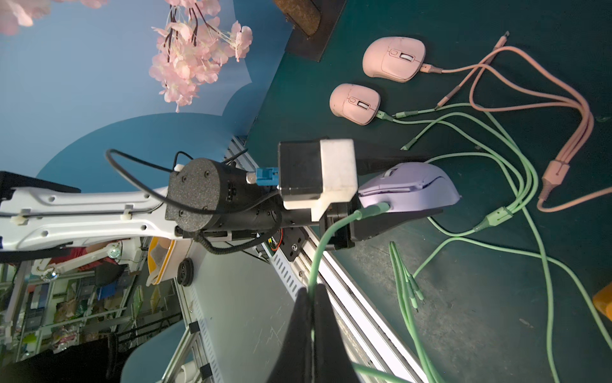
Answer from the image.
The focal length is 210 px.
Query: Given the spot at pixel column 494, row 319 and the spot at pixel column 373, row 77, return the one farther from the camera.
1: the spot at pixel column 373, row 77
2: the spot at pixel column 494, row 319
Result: 1
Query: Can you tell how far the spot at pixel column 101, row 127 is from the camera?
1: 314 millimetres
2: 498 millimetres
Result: 2
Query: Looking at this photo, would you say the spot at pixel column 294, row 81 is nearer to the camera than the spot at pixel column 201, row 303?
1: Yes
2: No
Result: 1
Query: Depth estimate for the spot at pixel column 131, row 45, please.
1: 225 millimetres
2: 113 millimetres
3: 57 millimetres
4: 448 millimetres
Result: 4
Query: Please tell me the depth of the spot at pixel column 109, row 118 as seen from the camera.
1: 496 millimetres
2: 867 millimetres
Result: 1
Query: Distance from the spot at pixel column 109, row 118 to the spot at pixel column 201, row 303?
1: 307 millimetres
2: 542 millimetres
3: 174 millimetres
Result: 2
